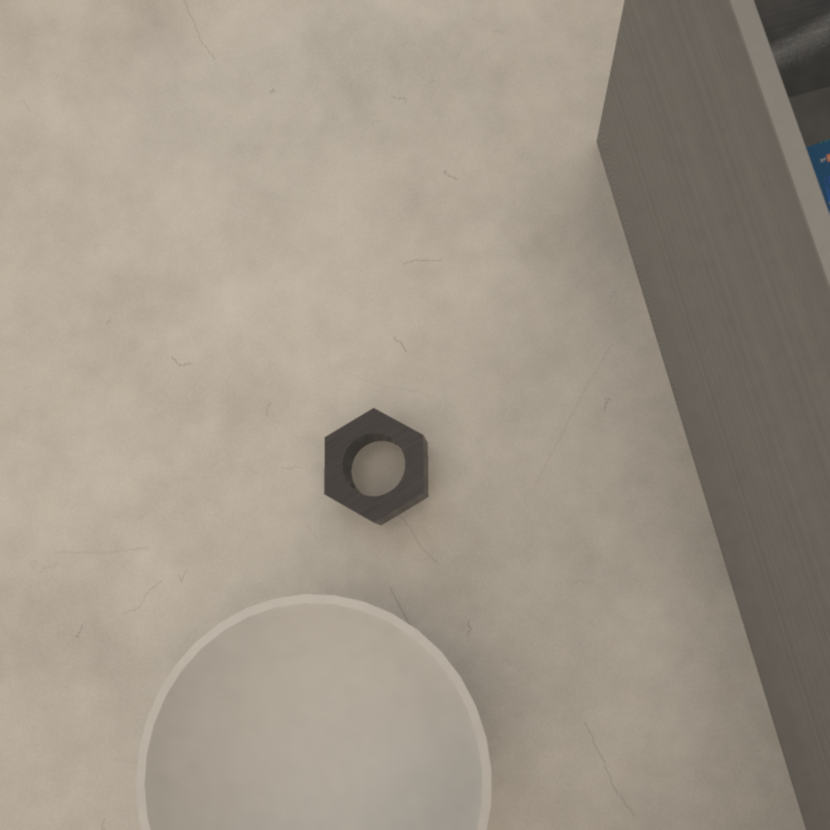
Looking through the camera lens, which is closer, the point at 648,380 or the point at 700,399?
the point at 700,399

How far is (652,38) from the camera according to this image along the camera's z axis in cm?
27.0

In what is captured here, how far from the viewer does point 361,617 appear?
328 mm

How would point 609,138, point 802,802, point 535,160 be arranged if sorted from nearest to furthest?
point 802,802 → point 609,138 → point 535,160

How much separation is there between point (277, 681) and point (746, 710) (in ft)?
0.582

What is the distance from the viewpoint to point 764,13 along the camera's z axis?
1.007 feet

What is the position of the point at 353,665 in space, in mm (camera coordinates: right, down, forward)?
(-24, 97, 350)

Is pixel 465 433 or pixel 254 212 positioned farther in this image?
pixel 254 212

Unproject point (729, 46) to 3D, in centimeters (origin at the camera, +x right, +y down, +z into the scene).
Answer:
(7.4, -8.7, 21.3)

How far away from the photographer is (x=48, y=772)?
1.182 ft

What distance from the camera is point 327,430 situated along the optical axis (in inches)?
14.69

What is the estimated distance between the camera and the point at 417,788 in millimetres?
339

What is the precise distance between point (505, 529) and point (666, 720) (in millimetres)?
92

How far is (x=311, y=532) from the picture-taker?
366 mm

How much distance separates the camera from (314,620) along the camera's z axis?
1.099 feet

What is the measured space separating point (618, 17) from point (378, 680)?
0.295 metres

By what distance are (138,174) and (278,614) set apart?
8.18 inches
